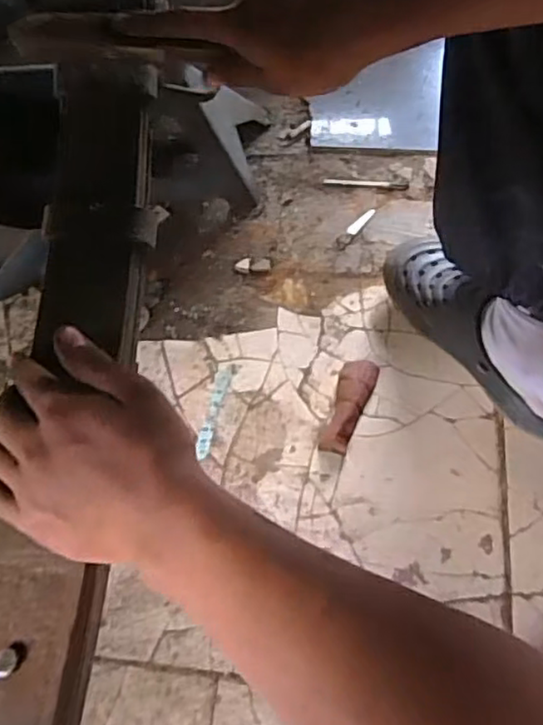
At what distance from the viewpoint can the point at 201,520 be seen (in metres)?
0.35

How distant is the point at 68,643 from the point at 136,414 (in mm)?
122

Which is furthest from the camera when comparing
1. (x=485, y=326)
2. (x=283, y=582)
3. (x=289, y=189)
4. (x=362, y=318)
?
(x=289, y=189)

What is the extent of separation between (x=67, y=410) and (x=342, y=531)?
326 millimetres

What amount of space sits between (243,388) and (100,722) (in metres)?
0.29

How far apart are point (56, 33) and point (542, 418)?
0.51 metres

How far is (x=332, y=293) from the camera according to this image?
73.9 cm

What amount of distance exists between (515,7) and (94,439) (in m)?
0.34

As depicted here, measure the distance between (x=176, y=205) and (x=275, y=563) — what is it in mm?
593

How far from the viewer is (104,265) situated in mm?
462

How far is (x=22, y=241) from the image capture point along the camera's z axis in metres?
0.73

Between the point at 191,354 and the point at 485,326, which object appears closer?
the point at 485,326

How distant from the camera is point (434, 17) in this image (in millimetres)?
339

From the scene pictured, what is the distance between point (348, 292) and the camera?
0.74 metres

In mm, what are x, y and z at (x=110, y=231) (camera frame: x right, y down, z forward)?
(-112, -95, 458)

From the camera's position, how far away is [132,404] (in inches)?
15.20

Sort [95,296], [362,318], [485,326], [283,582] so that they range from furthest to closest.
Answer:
[362,318], [485,326], [95,296], [283,582]

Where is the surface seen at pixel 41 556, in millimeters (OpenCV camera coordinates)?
(-129, 104, 414)

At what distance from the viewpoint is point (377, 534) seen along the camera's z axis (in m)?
0.62

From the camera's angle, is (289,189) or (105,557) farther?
(289,189)

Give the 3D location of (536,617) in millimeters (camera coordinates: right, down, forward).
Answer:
(222, 204, 568)

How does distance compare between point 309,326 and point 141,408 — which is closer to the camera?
point 141,408

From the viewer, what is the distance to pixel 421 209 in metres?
0.76
